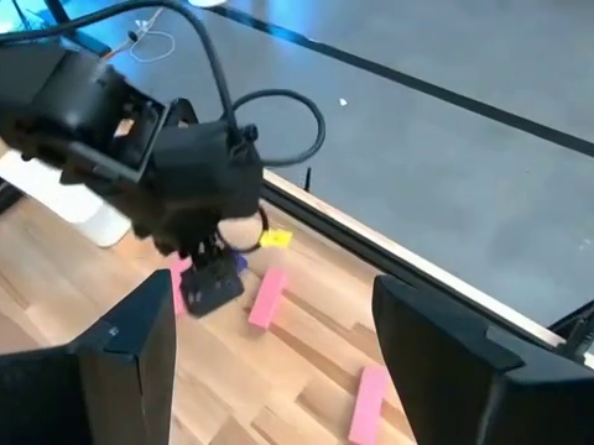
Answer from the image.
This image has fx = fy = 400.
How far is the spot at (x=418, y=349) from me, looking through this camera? 0.084 metres
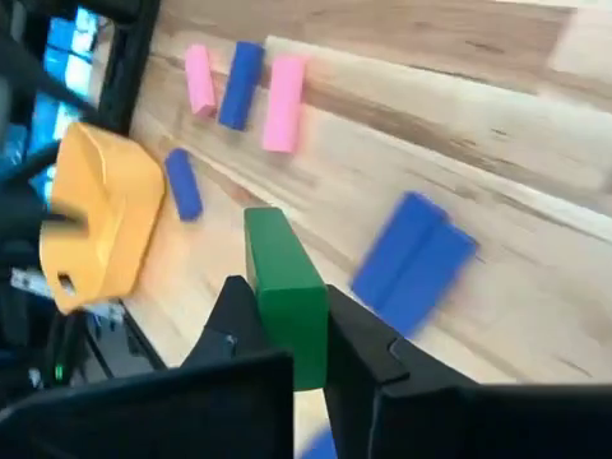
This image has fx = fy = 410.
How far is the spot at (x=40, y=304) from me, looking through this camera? 1.827 metres
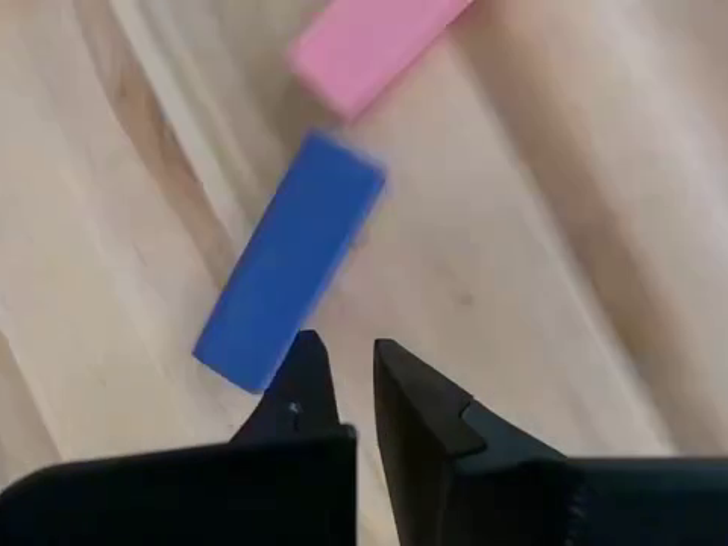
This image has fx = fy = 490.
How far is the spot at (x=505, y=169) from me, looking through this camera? 0.143 metres
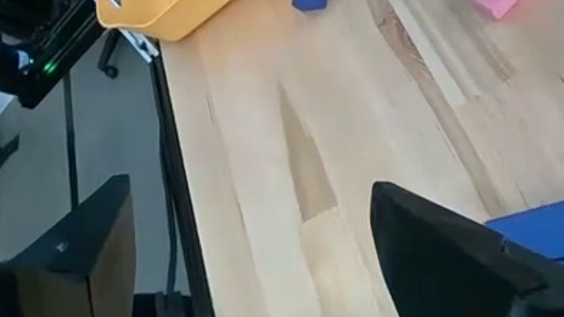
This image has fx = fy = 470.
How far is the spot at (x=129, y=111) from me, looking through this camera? 2.039 metres
